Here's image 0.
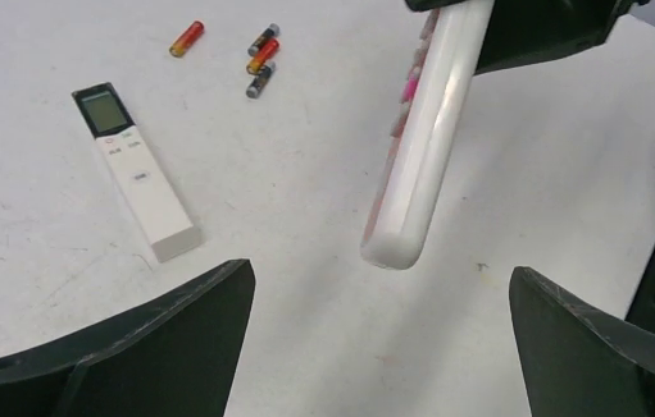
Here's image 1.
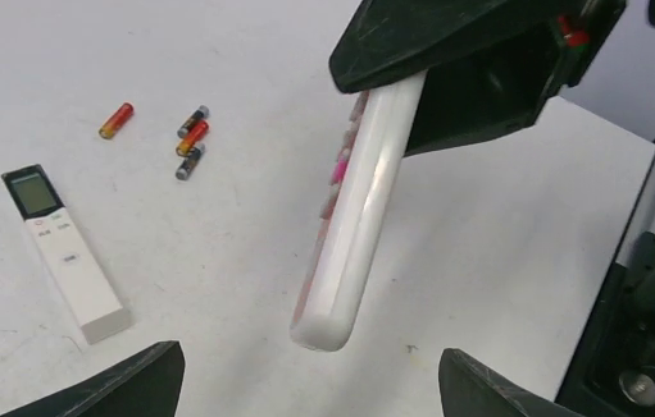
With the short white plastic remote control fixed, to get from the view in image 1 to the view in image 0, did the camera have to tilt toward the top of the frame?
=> no
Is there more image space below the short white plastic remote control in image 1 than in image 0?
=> no
